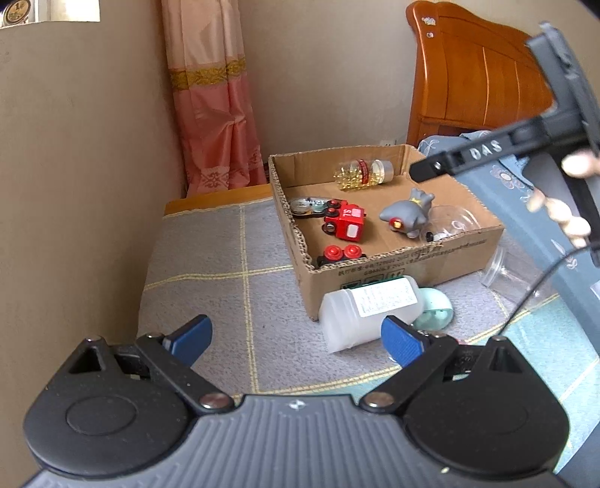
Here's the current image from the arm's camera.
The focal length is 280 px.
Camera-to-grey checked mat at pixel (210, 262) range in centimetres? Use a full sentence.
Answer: Relative to the camera, the grey checked mat at pixel (210, 262) sits at a depth of 34.1 centimetres.
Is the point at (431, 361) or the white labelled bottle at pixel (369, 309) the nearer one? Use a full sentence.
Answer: Weighing the point at (431, 361) against the white labelled bottle at pixel (369, 309) for camera distance, the nearer is the point at (431, 361).
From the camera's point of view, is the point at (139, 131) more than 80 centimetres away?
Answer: No.
